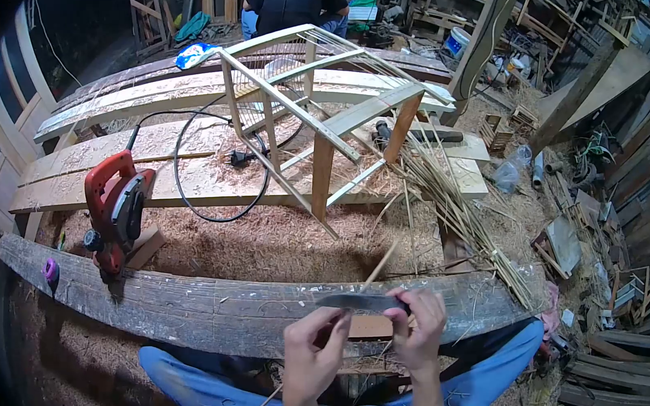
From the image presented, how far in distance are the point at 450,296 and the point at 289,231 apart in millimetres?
618

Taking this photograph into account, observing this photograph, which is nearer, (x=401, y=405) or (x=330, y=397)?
(x=401, y=405)

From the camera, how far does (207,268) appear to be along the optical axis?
0.765m

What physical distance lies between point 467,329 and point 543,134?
1.663 meters

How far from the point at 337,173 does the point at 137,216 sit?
440mm

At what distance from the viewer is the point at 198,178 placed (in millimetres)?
510

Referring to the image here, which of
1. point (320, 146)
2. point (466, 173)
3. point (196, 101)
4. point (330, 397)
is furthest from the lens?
point (196, 101)

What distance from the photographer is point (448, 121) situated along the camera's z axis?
115.0 cm

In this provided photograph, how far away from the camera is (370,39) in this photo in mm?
1870

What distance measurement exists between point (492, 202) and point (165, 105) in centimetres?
163.4

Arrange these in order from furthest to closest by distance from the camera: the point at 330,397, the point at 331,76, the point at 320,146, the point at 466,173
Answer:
the point at 331,76 > the point at 466,173 > the point at 330,397 > the point at 320,146

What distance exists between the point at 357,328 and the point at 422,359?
0.120m

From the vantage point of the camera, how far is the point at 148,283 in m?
0.366

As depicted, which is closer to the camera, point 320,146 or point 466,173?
point 320,146

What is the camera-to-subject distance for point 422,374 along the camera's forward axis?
26.6 cm

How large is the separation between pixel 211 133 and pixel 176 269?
0.501 m

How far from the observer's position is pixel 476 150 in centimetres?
62.9

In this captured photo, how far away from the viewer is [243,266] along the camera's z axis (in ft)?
2.625

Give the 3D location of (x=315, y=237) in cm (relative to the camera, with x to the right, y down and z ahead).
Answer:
(-3.5, 12.4, 90.2)

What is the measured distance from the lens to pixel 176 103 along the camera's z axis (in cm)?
63.9

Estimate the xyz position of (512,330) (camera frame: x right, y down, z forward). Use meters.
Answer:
(0.429, 0.301, 0.403)

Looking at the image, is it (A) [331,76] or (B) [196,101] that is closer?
(B) [196,101]

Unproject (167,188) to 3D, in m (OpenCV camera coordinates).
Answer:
(-0.362, -0.033, 0.490)
